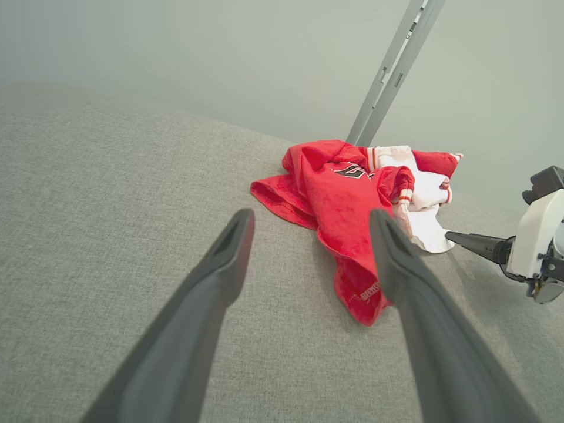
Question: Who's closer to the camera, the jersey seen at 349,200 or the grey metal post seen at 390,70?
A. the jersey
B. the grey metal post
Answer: A

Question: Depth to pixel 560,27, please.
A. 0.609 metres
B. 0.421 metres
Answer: A

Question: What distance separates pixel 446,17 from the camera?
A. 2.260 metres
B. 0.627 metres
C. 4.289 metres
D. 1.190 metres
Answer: B

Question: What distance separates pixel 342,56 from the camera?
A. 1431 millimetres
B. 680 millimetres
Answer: B

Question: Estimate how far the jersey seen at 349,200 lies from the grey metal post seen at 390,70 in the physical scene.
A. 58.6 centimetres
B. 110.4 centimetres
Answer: A

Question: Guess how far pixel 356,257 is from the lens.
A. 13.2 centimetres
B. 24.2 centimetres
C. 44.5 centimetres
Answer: B

